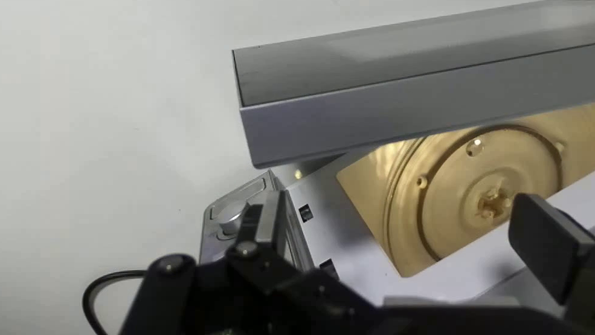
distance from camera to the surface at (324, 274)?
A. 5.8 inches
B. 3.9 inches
B.
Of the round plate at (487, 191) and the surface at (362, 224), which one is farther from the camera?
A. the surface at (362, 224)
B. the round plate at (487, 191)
B.
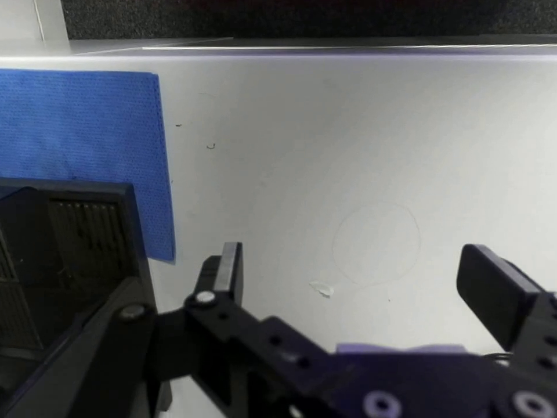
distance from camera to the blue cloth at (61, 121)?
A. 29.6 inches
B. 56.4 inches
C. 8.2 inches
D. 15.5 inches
D.
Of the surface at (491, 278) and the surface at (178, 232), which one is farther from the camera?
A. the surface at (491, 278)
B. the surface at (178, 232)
B.
